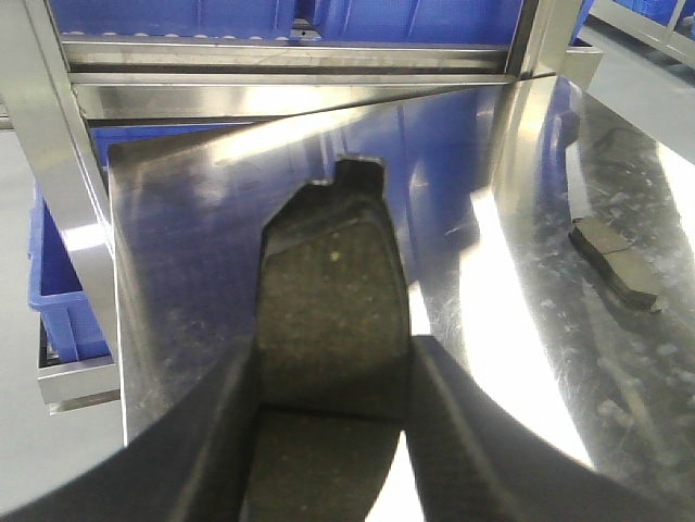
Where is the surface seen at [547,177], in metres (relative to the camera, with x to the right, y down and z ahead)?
(0.228, -0.065, 0.571)

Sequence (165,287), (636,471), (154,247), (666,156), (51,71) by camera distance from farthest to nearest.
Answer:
(666,156)
(51,71)
(154,247)
(165,287)
(636,471)

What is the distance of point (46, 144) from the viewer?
55.6 centimetres

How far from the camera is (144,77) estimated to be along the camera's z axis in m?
0.578

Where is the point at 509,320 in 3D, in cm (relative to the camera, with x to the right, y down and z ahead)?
(13.8, 6.4, 41.9)

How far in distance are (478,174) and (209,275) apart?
30.6 centimetres

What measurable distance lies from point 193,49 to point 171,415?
0.586 meters

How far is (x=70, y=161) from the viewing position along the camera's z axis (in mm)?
577

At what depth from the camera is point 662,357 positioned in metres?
0.398

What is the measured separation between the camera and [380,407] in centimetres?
11.4

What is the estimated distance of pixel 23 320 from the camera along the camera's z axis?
1457mm

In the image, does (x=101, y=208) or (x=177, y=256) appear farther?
(x=101, y=208)

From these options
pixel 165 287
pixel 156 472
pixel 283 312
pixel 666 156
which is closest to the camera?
pixel 156 472

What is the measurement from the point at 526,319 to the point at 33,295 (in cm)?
67.5

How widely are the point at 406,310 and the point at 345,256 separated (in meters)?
0.018

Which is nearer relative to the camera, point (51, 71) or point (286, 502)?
point (286, 502)

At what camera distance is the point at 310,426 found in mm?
115

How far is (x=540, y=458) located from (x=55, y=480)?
1339 millimetres

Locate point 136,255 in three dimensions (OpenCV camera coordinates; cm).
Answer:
(-16.9, 1.4, 46.1)

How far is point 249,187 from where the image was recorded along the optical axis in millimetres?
540

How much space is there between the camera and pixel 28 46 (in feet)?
1.624

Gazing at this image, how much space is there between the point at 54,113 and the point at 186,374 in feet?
1.078
